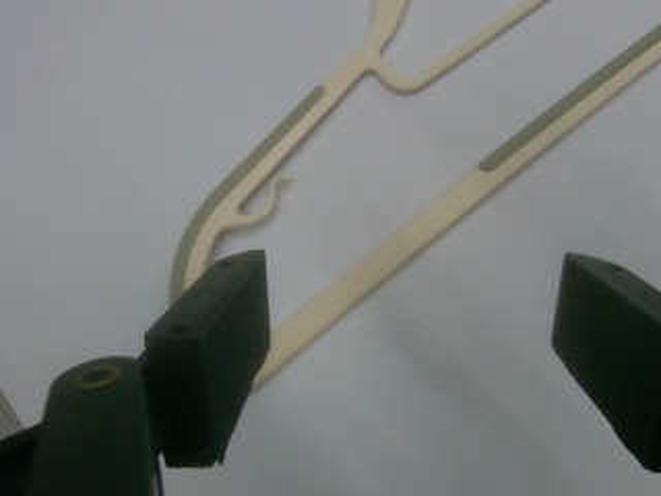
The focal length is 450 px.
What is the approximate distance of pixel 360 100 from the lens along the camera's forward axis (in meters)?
0.198

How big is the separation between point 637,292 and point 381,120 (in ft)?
0.460

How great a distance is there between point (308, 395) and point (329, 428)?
14mm

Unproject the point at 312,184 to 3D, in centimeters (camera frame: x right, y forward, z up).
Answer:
(-0.7, 18.9, 2.6)

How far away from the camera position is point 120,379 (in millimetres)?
67

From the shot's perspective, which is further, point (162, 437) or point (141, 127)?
point (141, 127)

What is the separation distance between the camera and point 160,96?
8.33 inches

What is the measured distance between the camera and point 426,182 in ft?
0.604

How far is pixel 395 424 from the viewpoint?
158 mm

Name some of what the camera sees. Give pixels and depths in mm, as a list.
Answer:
- straight bar (430, 222): 178 mm

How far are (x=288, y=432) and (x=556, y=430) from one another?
95 mm

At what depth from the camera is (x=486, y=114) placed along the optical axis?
190 mm

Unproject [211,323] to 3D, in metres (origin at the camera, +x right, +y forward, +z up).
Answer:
(-0.018, 0.073, -0.012)

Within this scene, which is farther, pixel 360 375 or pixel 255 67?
pixel 255 67

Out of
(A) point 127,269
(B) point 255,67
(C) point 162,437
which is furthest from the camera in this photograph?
(B) point 255,67

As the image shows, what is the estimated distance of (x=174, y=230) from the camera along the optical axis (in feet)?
0.626

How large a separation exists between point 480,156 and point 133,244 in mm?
148

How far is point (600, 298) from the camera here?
3.11 inches
